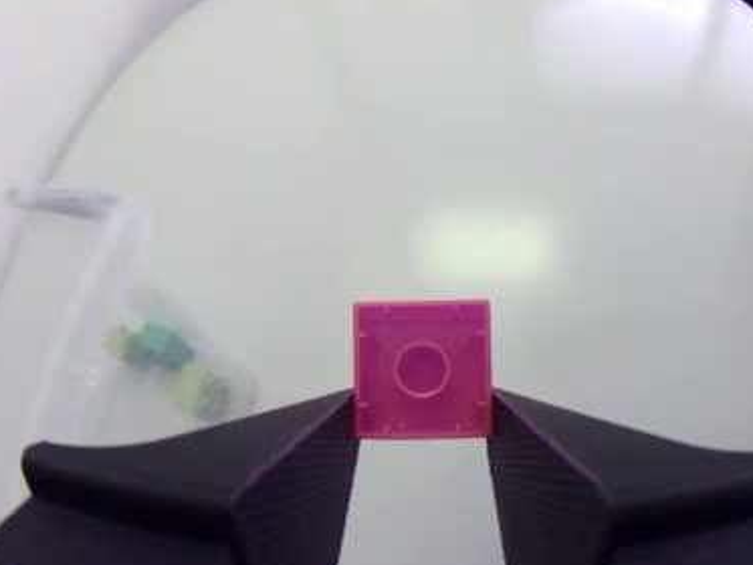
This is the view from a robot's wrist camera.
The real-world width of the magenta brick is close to three centimetres.
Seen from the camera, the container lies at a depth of thirteen centimetres.
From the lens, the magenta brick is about eleven centimetres away.
